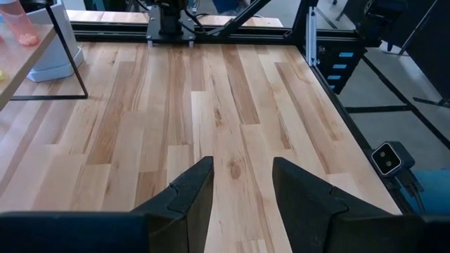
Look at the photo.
In the gripper's frame, the pink bottle sits relative to its pointing line, up or down, at 9.3 centimetres up.
The gripper's remaining advance to be level with the pink bottle is 21.2 centimetres.
The pink bottle is positioned to the gripper's left.
